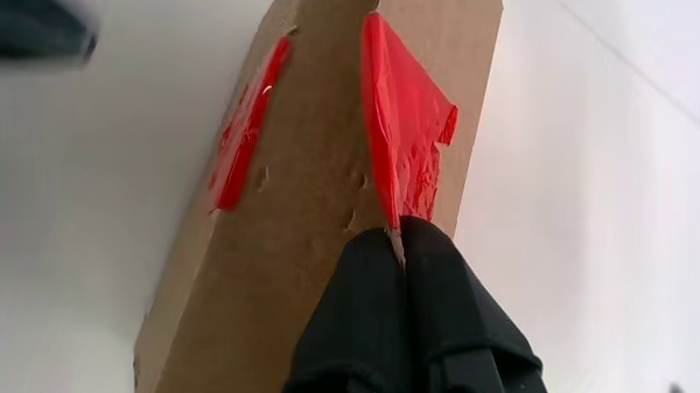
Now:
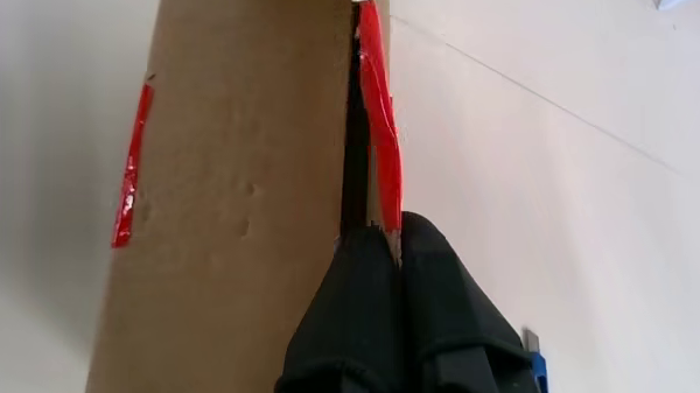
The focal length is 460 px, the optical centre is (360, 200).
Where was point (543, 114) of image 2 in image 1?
out of view
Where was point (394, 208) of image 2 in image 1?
on the gripper
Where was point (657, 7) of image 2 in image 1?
out of view
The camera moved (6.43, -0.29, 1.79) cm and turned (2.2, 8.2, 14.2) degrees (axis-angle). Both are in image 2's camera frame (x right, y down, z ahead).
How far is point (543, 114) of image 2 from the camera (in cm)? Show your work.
In image 1: out of view, so can't triangulate
Estimated depth ≈ 32.1 cm
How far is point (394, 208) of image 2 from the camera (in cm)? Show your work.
In image 1: it moves with the camera, so can't triangulate
Estimated depth ≈ 8.4 cm
